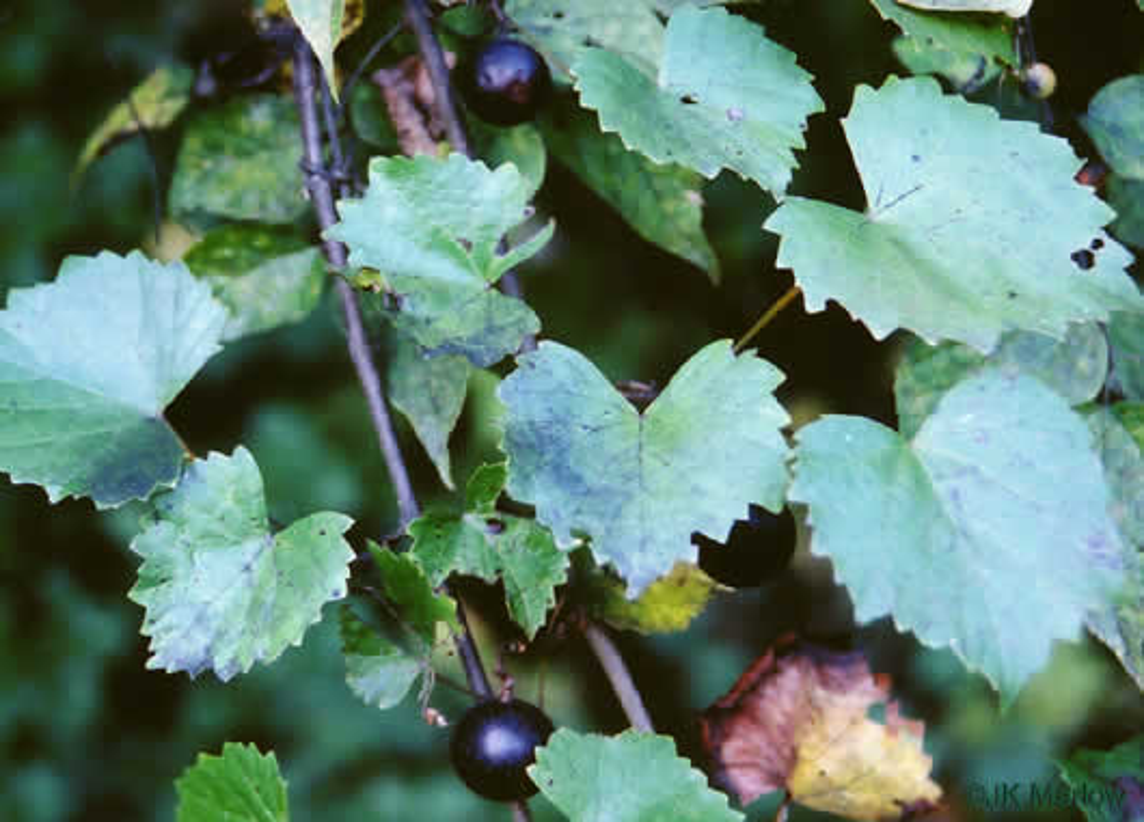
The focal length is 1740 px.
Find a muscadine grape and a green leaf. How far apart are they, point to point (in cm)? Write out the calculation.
Muscadine grape: pixel (499, 747), depth ≈ 35.7 cm
Green leaf: pixel (955, 225), depth ≈ 33.9 cm
Gap across the image ≈ 13.8 cm
Depth gap = 35.7 − 33.9 = 1.8 cm
Straight-line distance = √(gap across the image² + depth gap²) = √(13.8² + 1.8²) = 13.9 cm
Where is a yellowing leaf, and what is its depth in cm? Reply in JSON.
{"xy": [819, 736], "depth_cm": 39.9}
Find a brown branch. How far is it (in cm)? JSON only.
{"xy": [359, 333], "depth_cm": 39.7}
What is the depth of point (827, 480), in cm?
31.5
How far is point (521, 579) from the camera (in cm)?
35.4
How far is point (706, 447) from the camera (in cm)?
32.2
